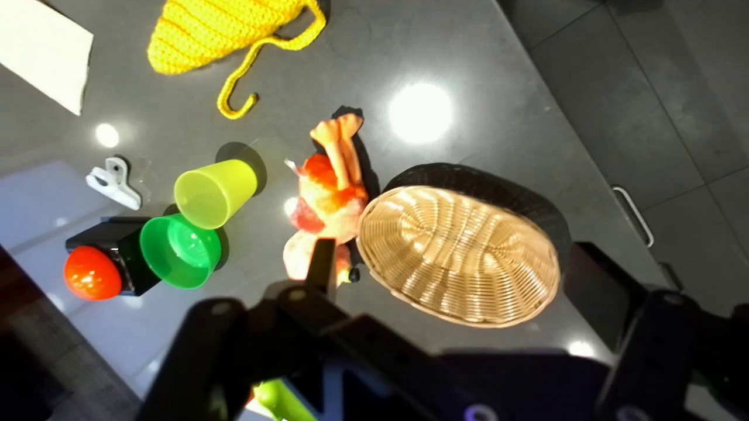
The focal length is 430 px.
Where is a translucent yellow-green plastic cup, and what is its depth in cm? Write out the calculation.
Pixel: (213, 193)
Endpoints: (185, 217), (242, 160)
Span in the image = √((242 - 185)² + (217 - 160)²) = 81 px
Real span ≈ 9.9 cm
Depth = focal length · real span / span in the image = 430 · 9.9 / 81 = 52.6 cm
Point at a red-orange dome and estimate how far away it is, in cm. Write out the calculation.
Pixel: (100, 268)
Endpoints: (65, 261), (122, 290)
Span in the image = √((122 - 65)² + (290 - 261)²) = 64 px
Real span ≈ 8.6 cm
Depth = focal length · real span / span in the image = 430 · 8.6 / 64 = 57.8 cm
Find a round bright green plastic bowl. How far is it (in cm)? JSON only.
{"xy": [175, 260], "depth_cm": 65.9}
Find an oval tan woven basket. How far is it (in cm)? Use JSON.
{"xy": [456, 256], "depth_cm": 52.7}
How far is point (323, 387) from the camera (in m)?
0.099
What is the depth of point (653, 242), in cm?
141.5
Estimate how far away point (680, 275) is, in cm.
143.0
